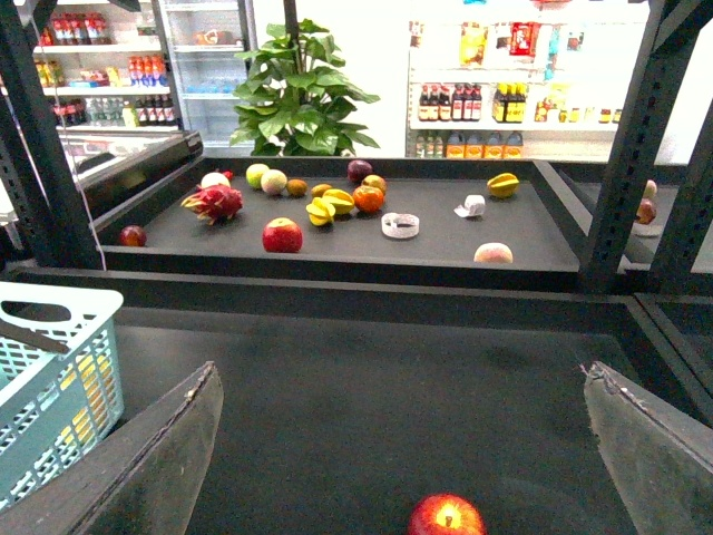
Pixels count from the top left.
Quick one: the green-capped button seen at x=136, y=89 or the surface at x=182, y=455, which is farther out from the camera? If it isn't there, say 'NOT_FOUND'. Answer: NOT_FOUND
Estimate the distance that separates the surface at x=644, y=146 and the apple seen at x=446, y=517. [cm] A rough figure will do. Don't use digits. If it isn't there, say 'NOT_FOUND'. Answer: Sixty centimetres
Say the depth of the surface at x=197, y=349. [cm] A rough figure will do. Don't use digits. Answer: Seventy-eight centimetres
